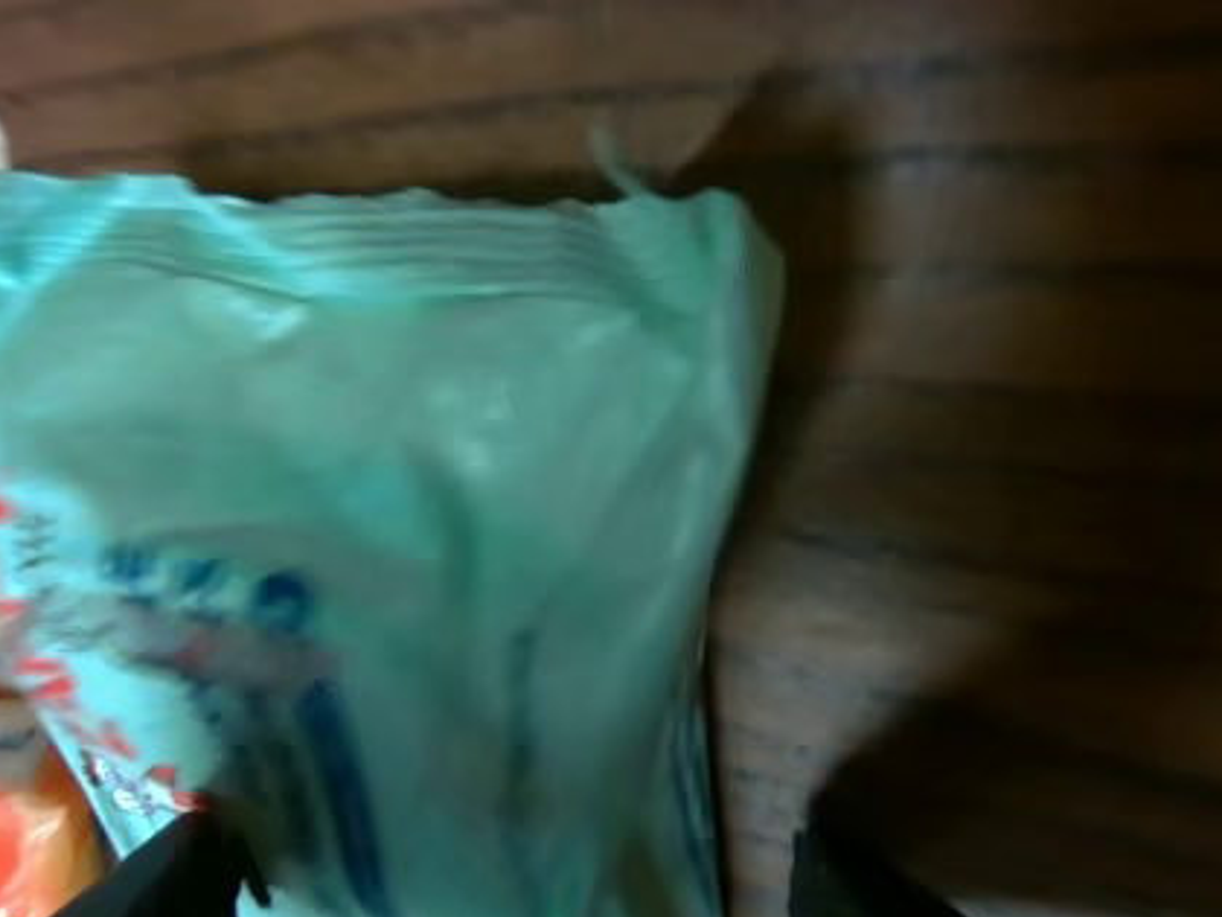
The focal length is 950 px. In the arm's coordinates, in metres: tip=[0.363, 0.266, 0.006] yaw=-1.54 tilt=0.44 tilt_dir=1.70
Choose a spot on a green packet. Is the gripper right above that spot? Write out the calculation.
Green packet: pixel (350, 426)
Where the gripper would land: (537, 866)
Offset right in the image ≈ -0.016 m
Offset up in the image ≈ 0.046 m
Image right, in the arm's axes = (cos(yaw), sin(yaw)) = (cos(-1.54), sin(-1.54)) = (0.031, -1.000)
Image up, in the arm's axes = (-sin(yaw), cos(yaw)) = (1.000, 0.031)
Move = offset right · image right + offset up · image up = -0.016 · (0.031, -1.000) + 0.046 · (1.000, 0.031) = (0.046, 0.017) m
New position = tip + move = (0.363, 0.266) + (0.046, 0.017) = (0.409, 0.283) m
Distance to move = √(0.046² + 0.017²) = 0.049 m
Lined up (within 0.02 m)? 0.049 ≥ 0.02, so no
